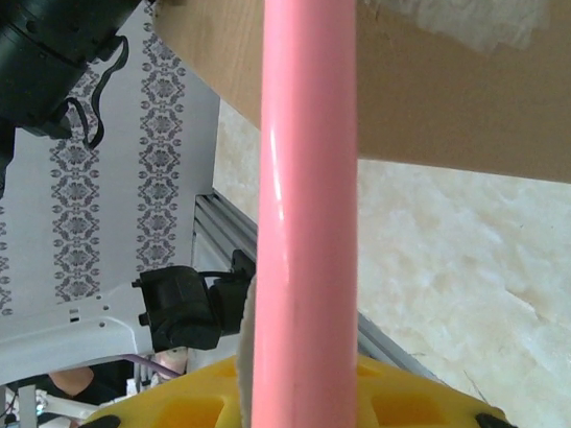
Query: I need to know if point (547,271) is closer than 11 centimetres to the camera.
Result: No.
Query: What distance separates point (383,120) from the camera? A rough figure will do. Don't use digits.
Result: Eleven centimetres.
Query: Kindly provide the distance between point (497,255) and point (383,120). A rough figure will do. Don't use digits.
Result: Seventeen centimetres.
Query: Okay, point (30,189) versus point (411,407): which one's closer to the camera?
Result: Point (411,407).
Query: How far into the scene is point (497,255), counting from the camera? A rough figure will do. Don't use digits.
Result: Twenty-four centimetres.
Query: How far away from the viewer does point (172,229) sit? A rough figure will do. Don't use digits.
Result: Seventy-seven centimetres.
